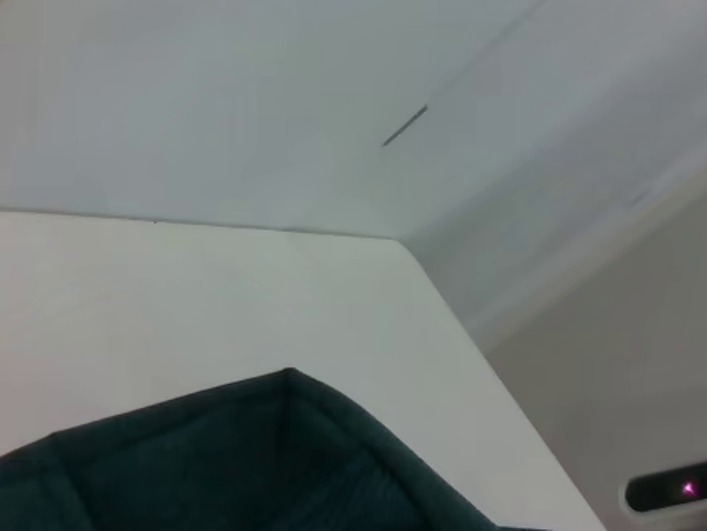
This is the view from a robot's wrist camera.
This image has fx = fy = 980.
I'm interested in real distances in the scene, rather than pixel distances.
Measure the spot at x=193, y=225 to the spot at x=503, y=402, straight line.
Approximately 13.9 inches.
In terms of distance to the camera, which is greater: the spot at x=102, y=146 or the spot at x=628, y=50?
The spot at x=628, y=50.
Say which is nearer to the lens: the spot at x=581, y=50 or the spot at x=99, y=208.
The spot at x=99, y=208.
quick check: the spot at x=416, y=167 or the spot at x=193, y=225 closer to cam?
The spot at x=193, y=225.
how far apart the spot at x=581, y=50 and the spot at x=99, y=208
Approximately 15.3 inches.
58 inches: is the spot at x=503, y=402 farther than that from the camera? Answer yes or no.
No.
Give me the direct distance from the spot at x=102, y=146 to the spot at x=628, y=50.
Approximately 18.5 inches.
